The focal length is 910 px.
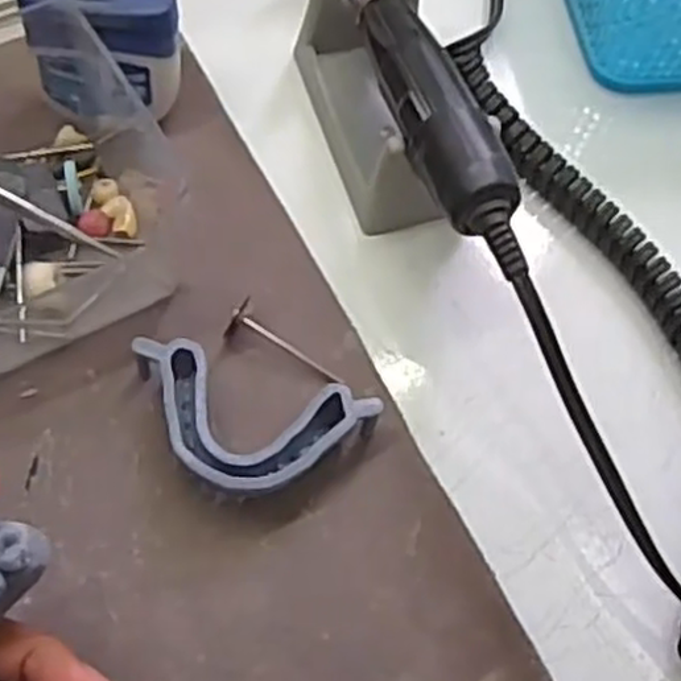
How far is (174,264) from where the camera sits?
34.0 centimetres

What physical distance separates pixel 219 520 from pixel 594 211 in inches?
7.25

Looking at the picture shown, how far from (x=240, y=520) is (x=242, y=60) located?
202 millimetres

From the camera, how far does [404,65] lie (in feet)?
1.105

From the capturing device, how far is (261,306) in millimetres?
339

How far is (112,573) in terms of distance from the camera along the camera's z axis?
0.937 ft

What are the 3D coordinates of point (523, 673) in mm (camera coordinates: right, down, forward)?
(56, 104, 279)

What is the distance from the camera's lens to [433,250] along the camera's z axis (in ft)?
1.185

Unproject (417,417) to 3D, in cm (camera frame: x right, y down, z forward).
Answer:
(2.7, 2.9, 32.9)

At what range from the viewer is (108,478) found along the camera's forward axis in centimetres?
30.2

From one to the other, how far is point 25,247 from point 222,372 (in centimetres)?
8.5

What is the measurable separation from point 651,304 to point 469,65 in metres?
0.121

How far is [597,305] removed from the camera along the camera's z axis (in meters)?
0.360

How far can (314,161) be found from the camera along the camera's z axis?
377mm

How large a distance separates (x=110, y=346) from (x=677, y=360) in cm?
20.7

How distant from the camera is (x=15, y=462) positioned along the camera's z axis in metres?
0.299

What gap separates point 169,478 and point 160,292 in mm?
71

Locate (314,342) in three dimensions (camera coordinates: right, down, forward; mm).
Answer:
(-10, 2, 334)
